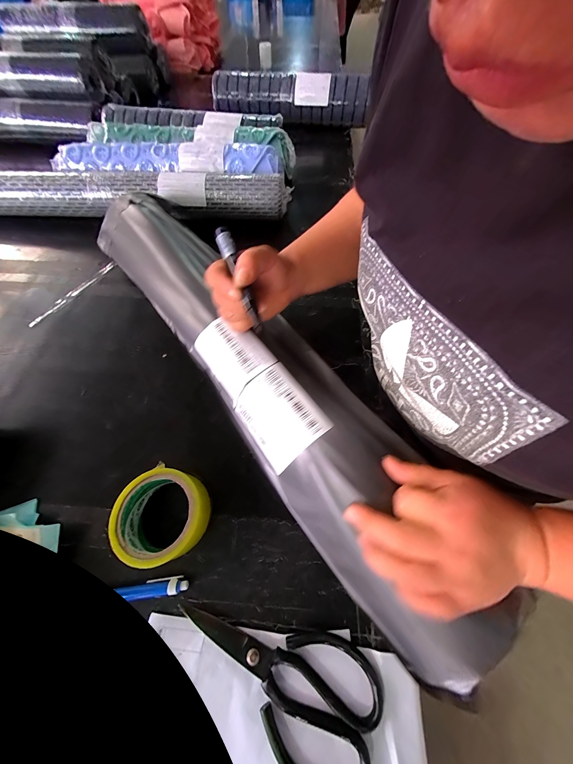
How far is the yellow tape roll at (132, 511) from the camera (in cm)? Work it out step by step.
Edges: (159, 463), (159, 566)
Real size across the view ≈ 12.2 cm
Size in pixels = 566 - 463 = 103 px
Focal length ≈ 250 px
Distance = focal length × real size / size in pixels = 250 × 12.2 / 103 = 29.6 cm
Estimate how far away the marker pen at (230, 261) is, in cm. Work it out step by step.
Edges: (219, 227), (259, 328)
Real size across the view ≈ 11.4 cm
Size in pixels = √((259 - 219)² + (328 - 227)²) = 109 px
Distance = focal length × real size / size in pixels = 250 × 11.4 / 109 = 26.1 cm
